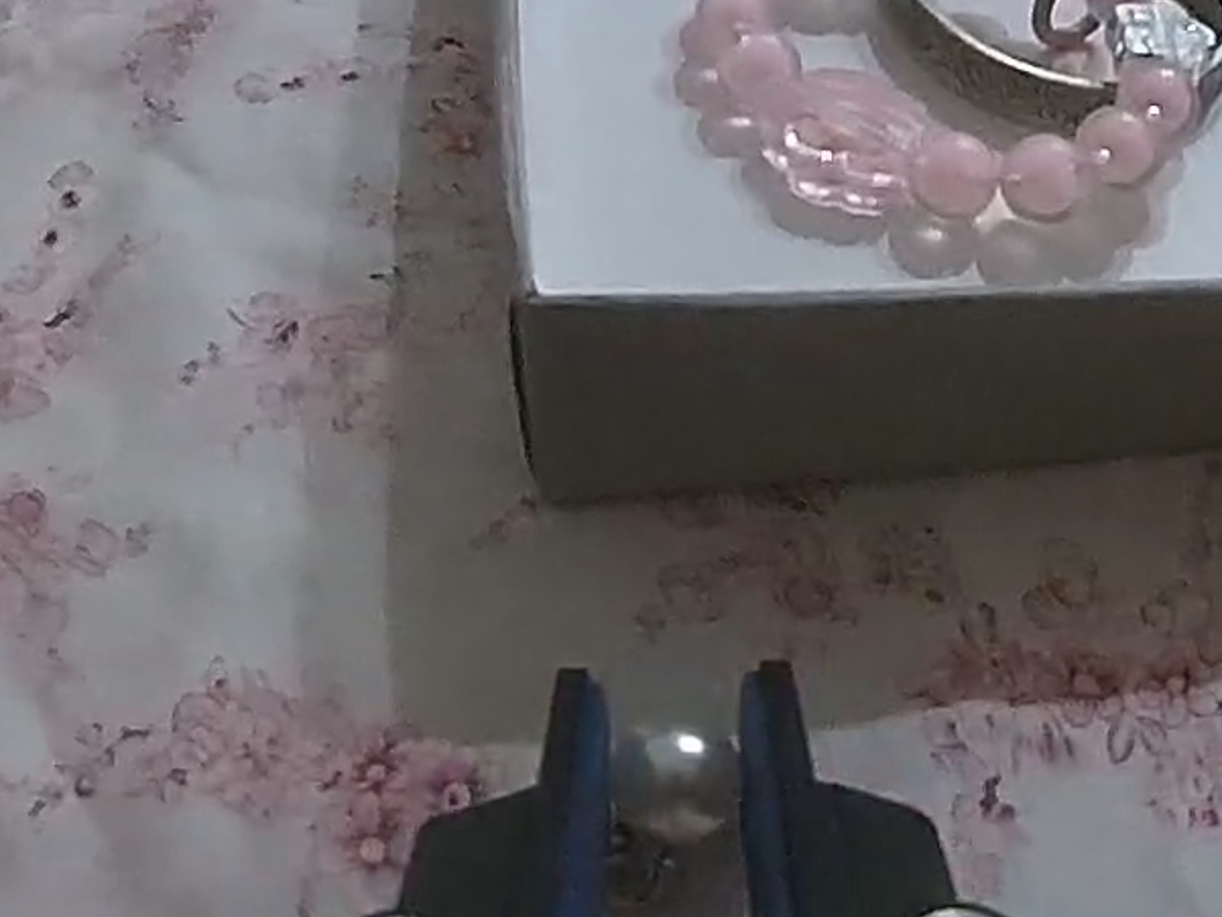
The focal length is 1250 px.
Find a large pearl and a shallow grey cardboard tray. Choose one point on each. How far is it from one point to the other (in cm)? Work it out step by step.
Large pearl: at (674, 779), depth ≈ 11.9 cm
Shallow grey cardboard tray: at (877, 385), depth ≈ 13.6 cm
Offset in the image plane ≈ 4.5 cm
Depth offset = 13.6 - 11.9 = 1.7 cm
Total distance = sqrt(offset in the image plane^2 + depth offset^2) = sqrt(4.5^2 + 1.7^2) = 4.8 cm
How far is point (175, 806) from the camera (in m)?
0.123
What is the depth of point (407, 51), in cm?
20.8
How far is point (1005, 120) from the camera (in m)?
0.197
